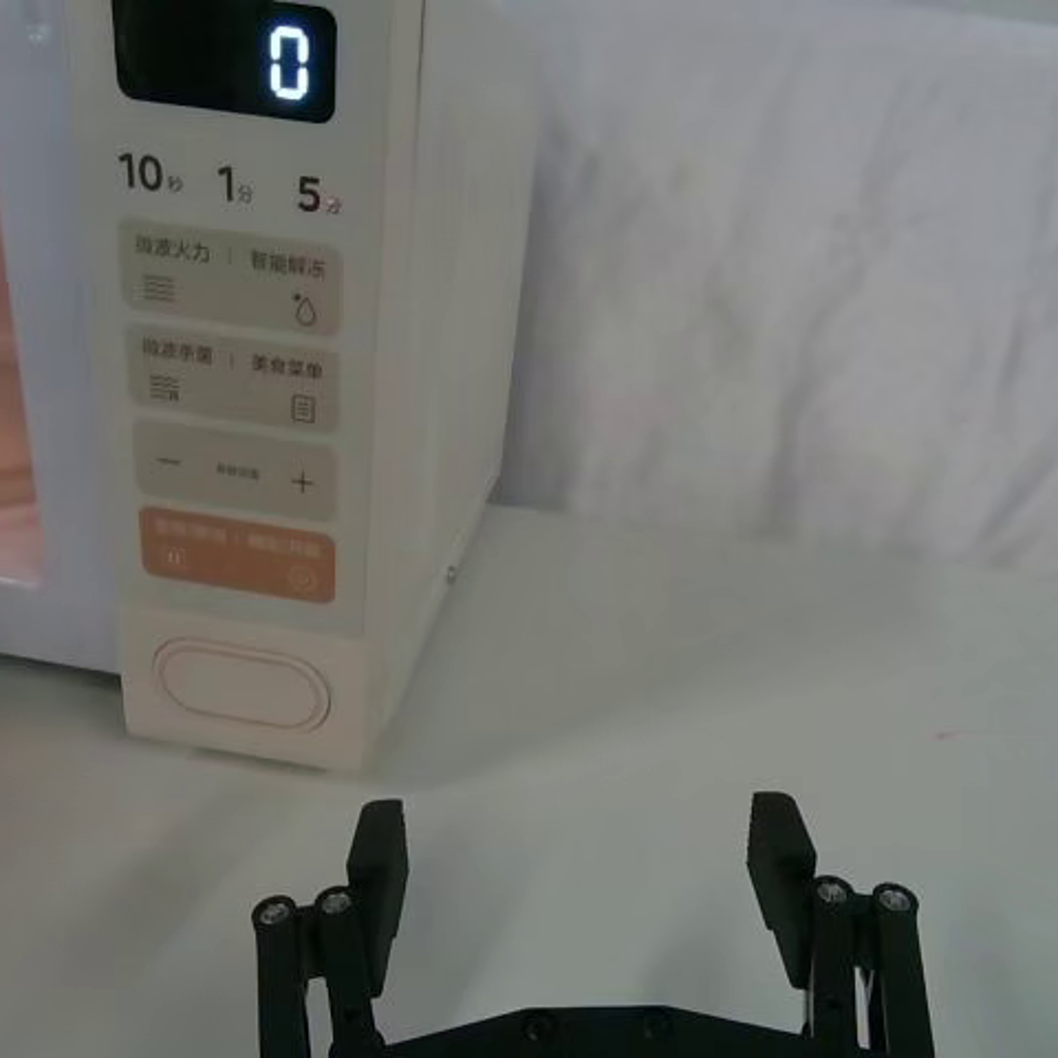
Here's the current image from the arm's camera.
In real life, the button is about 5.7 cm long.
Based on the photo, the length of the orange key is estimated at 5.8 cm.
As the crow flies, the button at pixel [247, 684] to the orange key at pixel [236, 556] is 4.5 cm.
